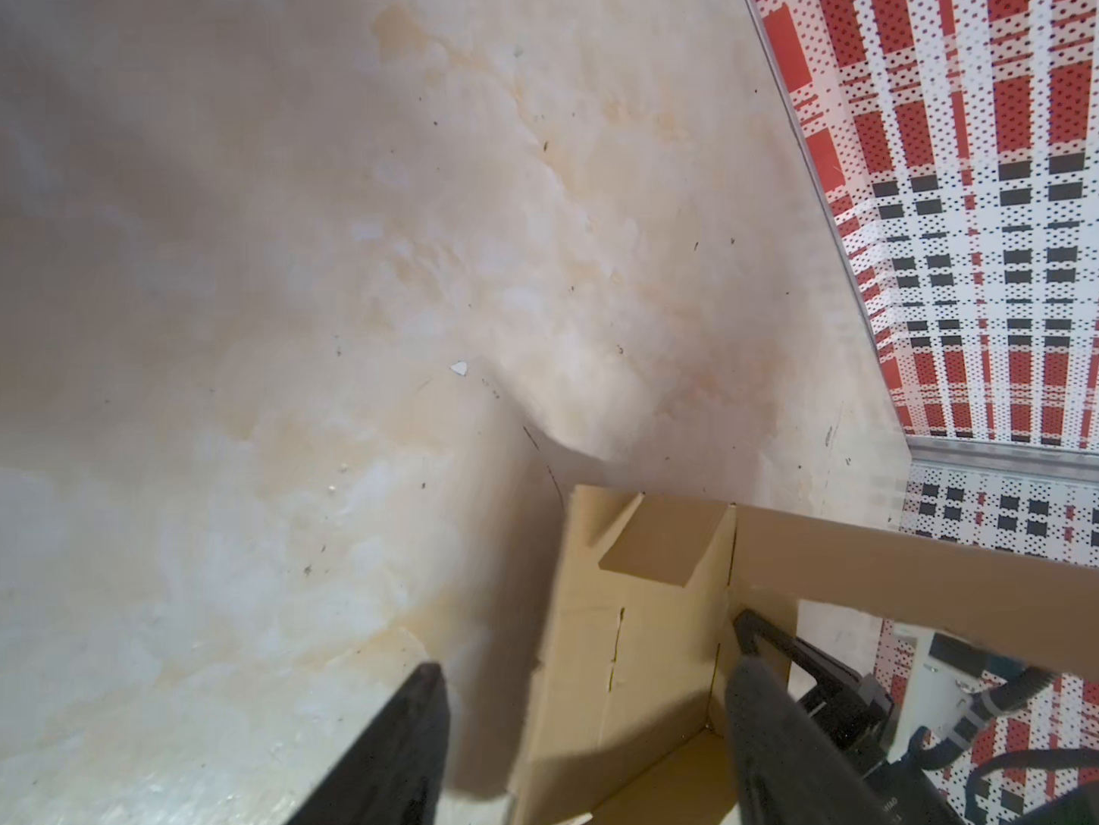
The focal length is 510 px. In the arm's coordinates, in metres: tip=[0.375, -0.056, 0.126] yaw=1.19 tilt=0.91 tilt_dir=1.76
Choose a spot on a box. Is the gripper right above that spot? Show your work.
Box: pixel (667, 565)
Spot straight below the gripper: (327, 555)
Offset right in the picture ~ 0.128 m
Offset up in the picture ~ -0.023 m
Picture right, in the arm's axes = (cos(yaw), sin(yaw)) = (cos(1.19), sin(1.19)) = (0.372, 0.928)
Picture up, in the arm's axes = (-sin(yaw), cos(yaw)) = (-0.928, 0.372)
Move = offset right * picture right + offset up * picture up = 0.128 * (0.372, 0.928) + (-0.023) * (-0.928, 0.372) = (0.069, 0.110) m
Goal = tip + move = (0.375, -0.056) + (0.069, 0.110) = (0.444, 0.054) m
Distance to move = sqrt(0.069**2 + 0.110**2) = 0.130 m
Lined up (within 0.02 m)? 0.130 >= 0.02, so no
